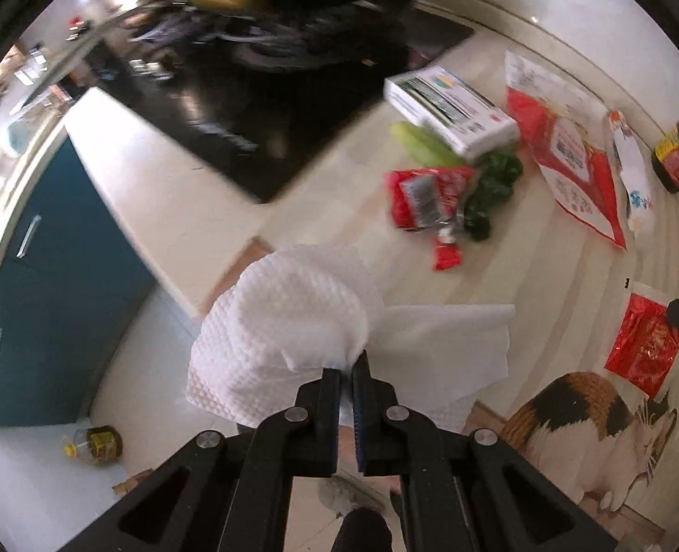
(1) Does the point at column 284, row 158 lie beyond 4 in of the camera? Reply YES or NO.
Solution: YES
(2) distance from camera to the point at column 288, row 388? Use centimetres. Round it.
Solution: 12 cm
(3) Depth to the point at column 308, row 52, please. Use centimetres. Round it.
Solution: 24 cm
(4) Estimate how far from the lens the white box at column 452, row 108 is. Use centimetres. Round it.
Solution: 20 cm
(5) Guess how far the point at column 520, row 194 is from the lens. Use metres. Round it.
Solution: 0.19 m
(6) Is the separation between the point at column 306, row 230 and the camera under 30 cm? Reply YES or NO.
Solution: YES
